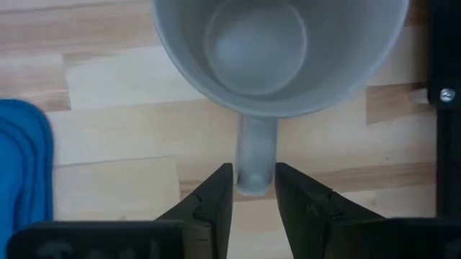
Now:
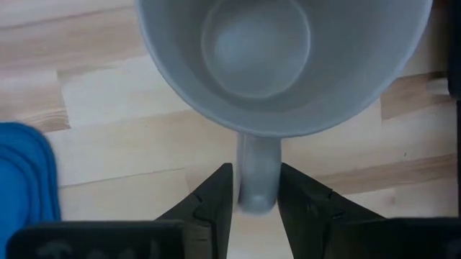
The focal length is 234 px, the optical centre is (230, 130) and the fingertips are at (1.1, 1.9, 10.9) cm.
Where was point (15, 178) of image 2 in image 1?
[13, 153]
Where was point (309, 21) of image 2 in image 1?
[305, 24]
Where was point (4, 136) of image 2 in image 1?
[7, 111]
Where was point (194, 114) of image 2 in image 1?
[190, 105]
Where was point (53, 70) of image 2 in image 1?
[58, 54]
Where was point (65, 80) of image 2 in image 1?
[70, 63]
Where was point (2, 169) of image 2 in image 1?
[2, 143]
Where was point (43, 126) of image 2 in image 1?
[44, 105]
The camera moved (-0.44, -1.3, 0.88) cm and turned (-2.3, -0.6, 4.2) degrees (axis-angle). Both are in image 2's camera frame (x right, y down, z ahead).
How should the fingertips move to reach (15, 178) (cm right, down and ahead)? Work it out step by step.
Match in image 1: (13, 153)
Lens distortion: small
With the camera's turn undone = (13, 153) rotated by (2.3, 0.6, -4.2) degrees = (20, 159)
Disparity in y = 159 - 178 = -19 px
Pixels from centre = 159 - 130 = 29 px
Depth = (focal length * move down - pixels from centre * move ahead) / disparity = (234 * (-1.3) - 29 * 0.88) / (-19) = (-304.2 - 25.52) / (-19) = -329.72 / (-19) = 17.4 cm
Right of the camera ≈ -16.2 cm
Down from the camera ≈ 3.7 cm
Offset = (right, down, depth) - fingertips = (-16.2, 3.7, 17.4) - (1.1, 1.9, 10.9) = (-17.3, 1.8, 6.5) cm
If I closed now, would that point be between the fingertips? no
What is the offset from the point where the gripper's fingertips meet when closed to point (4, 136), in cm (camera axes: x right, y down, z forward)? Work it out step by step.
Match in image 1: (7, 111)
Lens distortion: small
With the camera's turn undone = (7, 111) rotated by (2.3, 0.6, -4.2) degrees = (10, 118)
Disparity in y = 118 - 136 = -18 px
Pixels from centre = 118 - 130 = -12 px
Depth = (focal length * move down - pixels from centre * move ahead) / disparity = (234 * (-1.3) - (-12) * 0.88) / (-18) = (-304.2 - (-10.56)) / (-18) = -293.64 / (-18) = 16.3 cm
Right of the camera ≈ -16.0 cm
Down from the camera ≈ 0.4 cm
Offset = (right, down, depth) - fingertips = (-16.0, 0.4, 16.3) - (1.1, 1.9, 10.9) = (-17.1, -1.5, 5.4) cm
If I closed now, would that point be between the fingertips? no
